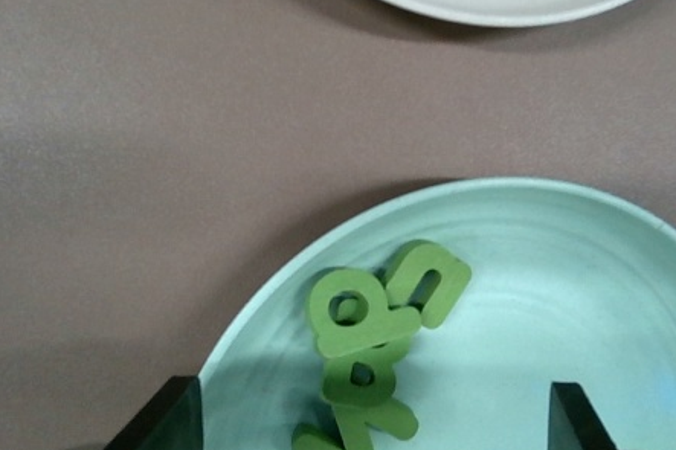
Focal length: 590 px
How does the arm need to move the fingertips, in the gripper frame, to reach the green plate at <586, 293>?
Answer:
0.070 meters right, then 0.022 meters up, then 0.041 meters forward
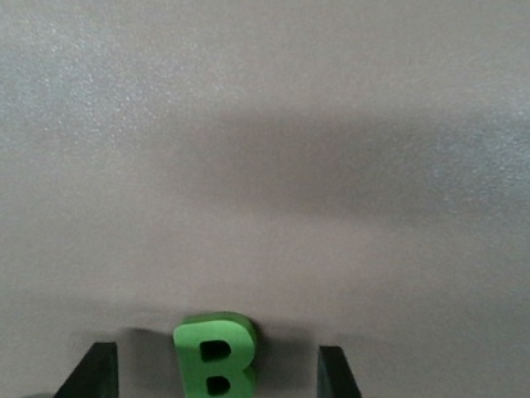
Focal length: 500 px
How does the arm need to move the fingertips, in the gripper frame, to reach the green letter?
Answer:
0.001 meters left, then 0.014 meters up, then 0.001 meters back
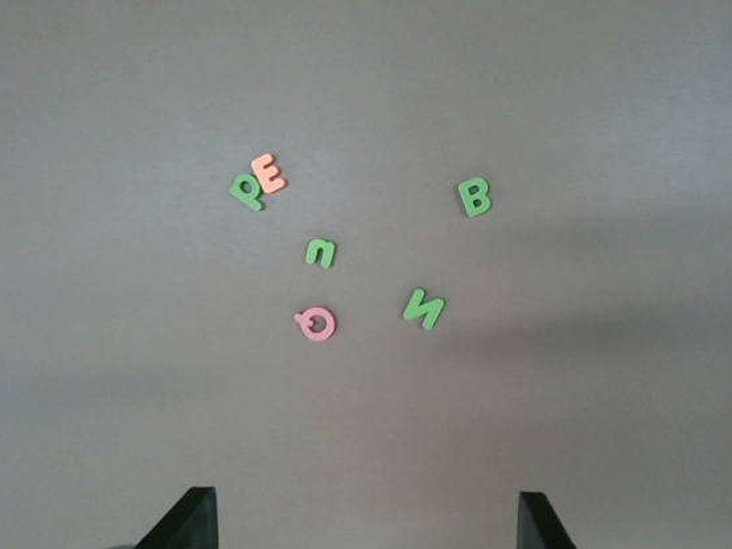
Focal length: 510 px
How does the arm need to move the fingertips, in the gripper frame, to reach the green letter at <418, 307>?
Answer:
0.026 meters right, then 0.049 meters up, then 0.324 meters forward
